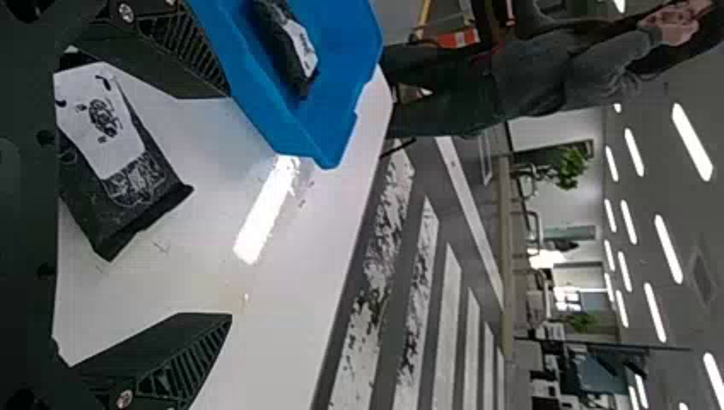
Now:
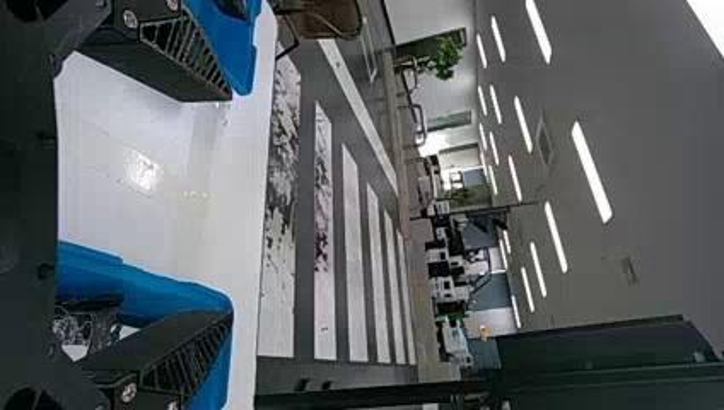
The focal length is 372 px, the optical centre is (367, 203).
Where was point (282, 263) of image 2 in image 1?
[361, 369]
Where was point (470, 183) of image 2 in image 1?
[590, 307]
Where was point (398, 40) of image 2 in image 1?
[517, 146]
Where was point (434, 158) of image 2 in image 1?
[548, 271]
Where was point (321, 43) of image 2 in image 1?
[439, 142]
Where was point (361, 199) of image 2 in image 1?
[460, 306]
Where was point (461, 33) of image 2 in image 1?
[587, 144]
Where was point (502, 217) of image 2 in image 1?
[638, 360]
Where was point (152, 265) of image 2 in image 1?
out of view
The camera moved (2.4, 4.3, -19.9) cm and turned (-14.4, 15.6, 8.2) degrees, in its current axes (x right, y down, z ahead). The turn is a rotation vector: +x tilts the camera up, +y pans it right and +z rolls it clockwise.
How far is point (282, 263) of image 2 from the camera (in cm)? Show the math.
Same point in image 1: (361, 369)
Lens distortion: small
Without the rotation = (361, 369) rotated by (14.4, -15.6, -8.2) degrees = (278, 276)
Shift in y = 276 − 263 = 13 px
Pixels from centre = 276 − 203 = 73 px
Depth = (focal length × move down − pixels from centre × move ahead) / shift = (372 × 4.3 − 73 × (-19.9)) / 13 = (1599.6 − (-1452.7)) / 13 = 3052.3 / 13 = 234.8 cm
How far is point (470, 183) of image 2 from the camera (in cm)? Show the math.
Same point in image 1: (590, 307)
Lens distortion: small
Without the rotation = (590, 307) rotated by (14.4, -15.6, -8.2) degrees = (470, 183)
Shift in x = 470 − 470 = 0 px, too small to triangulate
Depth ≈ 957.3 cm
